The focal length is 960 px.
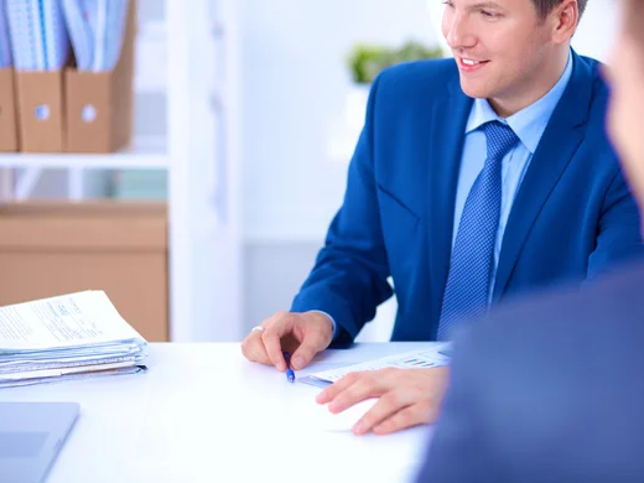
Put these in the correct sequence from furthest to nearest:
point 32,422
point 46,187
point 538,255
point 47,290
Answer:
point 46,187 > point 47,290 > point 538,255 > point 32,422

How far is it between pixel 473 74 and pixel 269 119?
2454 mm

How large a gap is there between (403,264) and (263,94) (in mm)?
2360

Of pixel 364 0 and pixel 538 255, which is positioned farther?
pixel 364 0

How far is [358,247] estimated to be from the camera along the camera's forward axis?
1.68 m

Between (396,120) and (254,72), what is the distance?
90.0 inches

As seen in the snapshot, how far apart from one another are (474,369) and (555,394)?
0.05 m

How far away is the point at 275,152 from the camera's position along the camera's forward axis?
395 centimetres

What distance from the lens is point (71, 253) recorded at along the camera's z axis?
2.40m

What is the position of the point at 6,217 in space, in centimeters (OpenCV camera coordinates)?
(-80, -6, 244)

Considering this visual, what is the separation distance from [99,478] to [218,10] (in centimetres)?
235

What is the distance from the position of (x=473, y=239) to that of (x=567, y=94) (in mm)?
281

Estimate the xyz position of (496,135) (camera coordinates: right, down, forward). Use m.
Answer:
(0.28, -0.17, 1.56)

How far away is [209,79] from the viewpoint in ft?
9.68

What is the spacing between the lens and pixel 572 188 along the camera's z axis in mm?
1503

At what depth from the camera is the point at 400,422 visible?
110cm

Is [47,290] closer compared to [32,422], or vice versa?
[32,422]

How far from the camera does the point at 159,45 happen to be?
317 centimetres

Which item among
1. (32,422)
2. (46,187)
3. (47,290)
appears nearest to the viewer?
(32,422)

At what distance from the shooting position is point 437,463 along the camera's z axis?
54 cm

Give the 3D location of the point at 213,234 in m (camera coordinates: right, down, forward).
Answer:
(-0.34, -0.02, 3.05)

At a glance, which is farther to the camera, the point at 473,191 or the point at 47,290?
the point at 47,290

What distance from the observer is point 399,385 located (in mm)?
1153
